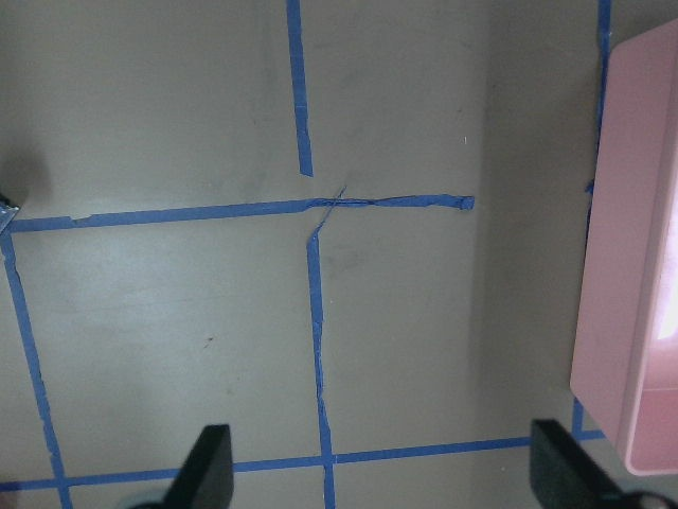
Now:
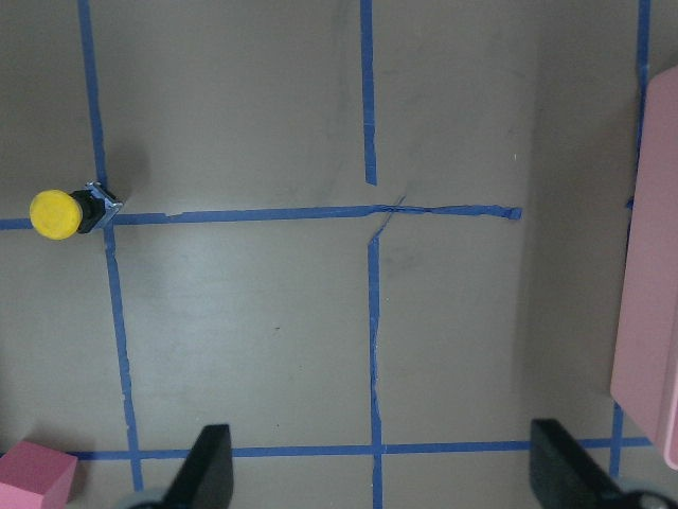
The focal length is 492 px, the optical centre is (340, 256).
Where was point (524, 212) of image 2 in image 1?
[477, 201]
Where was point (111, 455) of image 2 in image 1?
[35, 484]
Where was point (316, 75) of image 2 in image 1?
[235, 51]
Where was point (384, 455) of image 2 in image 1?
[335, 465]
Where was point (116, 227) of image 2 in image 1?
[13, 235]
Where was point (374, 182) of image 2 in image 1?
[310, 173]
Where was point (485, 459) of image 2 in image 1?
[443, 462]
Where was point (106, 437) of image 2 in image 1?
[27, 466]
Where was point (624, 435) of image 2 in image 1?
[583, 429]
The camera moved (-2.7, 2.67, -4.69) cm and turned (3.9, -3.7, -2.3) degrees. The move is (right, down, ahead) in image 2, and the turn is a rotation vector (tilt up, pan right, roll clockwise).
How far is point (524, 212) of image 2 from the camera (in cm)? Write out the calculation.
Match in image 1: (477, 201)
Lens distortion: small
With the camera's turn undone = (477, 201) rotated by (-3.9, 3.7, 2.3) degrees = (513, 240)
Disparity in y = 240 - 212 = 28 px
Pixels from centre = 240 - 256 = -16 px
Depth = (focal length · move down - pixels from centre · move ahead) / disparity = (492 · 2.67 - (-16) · (-4.69)) / 28 = (1313.64 - 75.04) / 28 = 1238.6 / 28 = 44.2 cm
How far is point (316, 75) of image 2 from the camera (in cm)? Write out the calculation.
Match in image 1: (235, 51)
Lens distortion: small
With the camera's turn undone = (235, 51) rotated by (-3.9, 3.7, 2.3) degrees = (277, 88)
Disparity in x = 277 - 316 = -39 px
Pixels from centre = 277 - 340 = -63 px
Depth = (focal length · move right - pixels from centre · move ahead) / disparity = (492 · (-2.7) - (-63) · (-4.69)) / (-39) = (-1328.4 - 295.47) / (-39) = -1623.87 / (-39) = 41.6 cm
